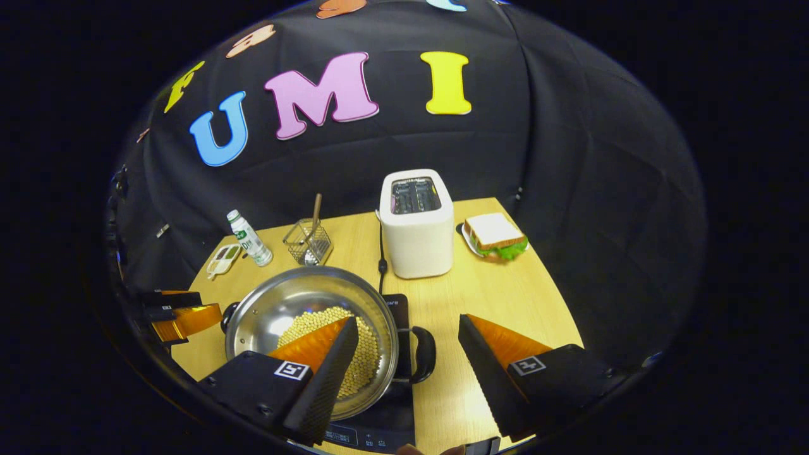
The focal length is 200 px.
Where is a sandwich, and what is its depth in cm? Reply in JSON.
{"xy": [498, 239], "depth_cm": 38.1}
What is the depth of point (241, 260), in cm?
52.5
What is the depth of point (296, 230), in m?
0.475
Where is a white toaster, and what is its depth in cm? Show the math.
Position in the image: (417, 217)
Edges: (382, 227), (453, 219)
Apparent span = √((453 − 382)² + (227 − 219)²) = 71 px
Actual span ≈ 11.1 cm
Distance from the camera = focal length × actual span ÷ apparent span = 200 × 11.1 ÷ 71 = 31.3 cm
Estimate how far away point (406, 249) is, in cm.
34.0
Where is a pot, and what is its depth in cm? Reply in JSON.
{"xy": [307, 289], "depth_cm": 30.2}
